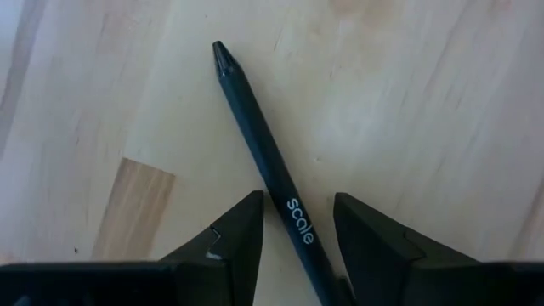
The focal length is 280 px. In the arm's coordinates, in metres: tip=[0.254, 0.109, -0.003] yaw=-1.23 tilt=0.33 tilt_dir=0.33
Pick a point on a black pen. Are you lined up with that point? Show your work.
Black pen: at (268, 170)
Spot straight below the gripper: (299, 203)
Offset right in the picture ≈ -0.013 m
Offset up in the picture ≈ 0.013 m
Picture right, in the arm's axes = (cos(yaw), sin(yaw)) = (cos(-1.23), sin(-1.23)) = (0.334, -0.942)
Picture up, in the arm's axes = (-sin(yaw), cos(yaw)) = (0.942, 0.334)
Move = offset right × picture right + offset up × picture up = -0.013 × (0.334, -0.942) + 0.013 × (0.942, 0.334) = (0.008, 0.017) m
Target = tip + move = (0.254, 0.109) + (0.008, 0.017) = (0.262, 0.126) m
Distance to move = √(0.008² + 0.017²) = 0.019 m
Lined up (within 0.02 m)? 0.019 < 0.02, so yes
